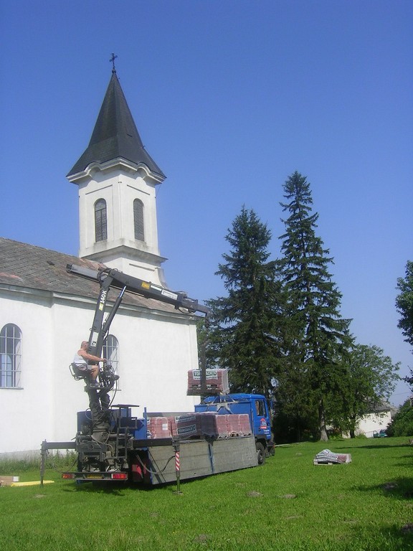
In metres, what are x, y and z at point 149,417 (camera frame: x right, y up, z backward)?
(-1.66, -4.14, -17.14)

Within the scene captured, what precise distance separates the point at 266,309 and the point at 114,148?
14.1 m

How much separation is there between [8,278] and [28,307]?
148 cm

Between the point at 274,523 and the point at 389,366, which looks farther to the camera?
the point at 389,366

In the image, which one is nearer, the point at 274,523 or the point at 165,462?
the point at 274,523

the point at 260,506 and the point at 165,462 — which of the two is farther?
the point at 165,462

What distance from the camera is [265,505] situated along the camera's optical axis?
1088 centimetres

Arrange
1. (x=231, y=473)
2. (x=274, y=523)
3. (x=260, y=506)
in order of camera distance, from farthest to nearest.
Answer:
(x=231, y=473), (x=260, y=506), (x=274, y=523)

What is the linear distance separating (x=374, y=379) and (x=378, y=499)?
224ft

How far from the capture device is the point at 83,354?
14930 millimetres

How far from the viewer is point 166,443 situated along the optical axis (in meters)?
14.9

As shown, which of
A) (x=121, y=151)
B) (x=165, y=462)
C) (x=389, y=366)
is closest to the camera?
(x=165, y=462)

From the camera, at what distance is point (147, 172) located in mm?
37688

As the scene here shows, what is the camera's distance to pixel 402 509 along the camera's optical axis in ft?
31.1

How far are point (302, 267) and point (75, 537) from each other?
3519 centimetres

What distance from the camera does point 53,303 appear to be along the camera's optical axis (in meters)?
25.4

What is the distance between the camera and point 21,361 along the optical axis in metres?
23.8

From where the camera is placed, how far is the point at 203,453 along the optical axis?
54.5ft

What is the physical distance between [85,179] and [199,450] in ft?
81.9

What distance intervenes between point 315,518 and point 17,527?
497cm

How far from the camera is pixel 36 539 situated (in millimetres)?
8719

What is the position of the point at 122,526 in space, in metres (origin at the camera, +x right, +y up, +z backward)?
(-1.37, -4.12, -9.66)

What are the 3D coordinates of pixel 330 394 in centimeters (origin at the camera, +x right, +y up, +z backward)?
(834, -805, -3975)
